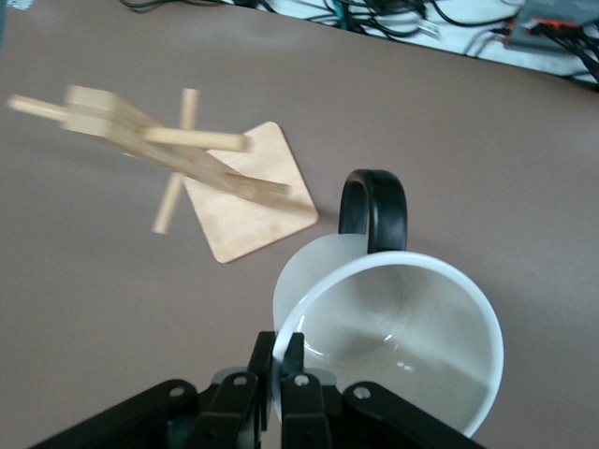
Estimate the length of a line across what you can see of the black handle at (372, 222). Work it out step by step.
Real span: about 3.4 cm
Endpoints: (372, 170), (372, 252)
Span in pixels = 252 - 170 = 82 px
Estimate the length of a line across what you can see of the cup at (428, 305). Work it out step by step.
Real span: about 10.1 cm
Endpoints: (295, 254), (501, 333)
Span in pixels = sqrt((501 - 295)^2 + (333 - 254)^2) = 221 px
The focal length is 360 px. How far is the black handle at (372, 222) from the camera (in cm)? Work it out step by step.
Depth = focal length * real span / span in pixels = 360 * 3.4 / 82 = 14.9 cm
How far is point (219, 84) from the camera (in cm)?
54.2
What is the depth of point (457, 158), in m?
0.501
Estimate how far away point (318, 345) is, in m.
0.218
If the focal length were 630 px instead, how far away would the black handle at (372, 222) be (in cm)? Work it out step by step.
Depth = focal length * real span / span in pixels = 630 * 3.4 / 82 = 26.1 cm
